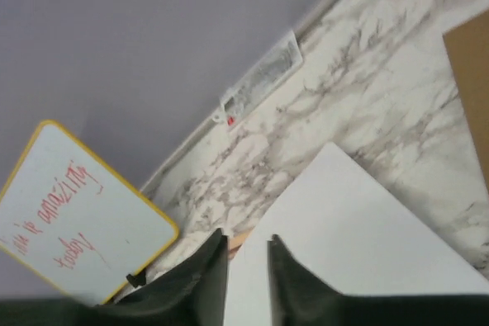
Prompt: Which way is the brown backing board at (485, 45) from the fingertips, left or right, and how far in metres? Round it.
Response: The side-to-side move that centers the gripper on the brown backing board at (485, 45) is 0.21 m to the right.

Prompt: How far must the jaws travel forward to reach the level of the brown backing board at (485, 45) in metres? Round it.
Response: To be level with the brown backing board at (485, 45), the gripper must still advance 0.21 m.

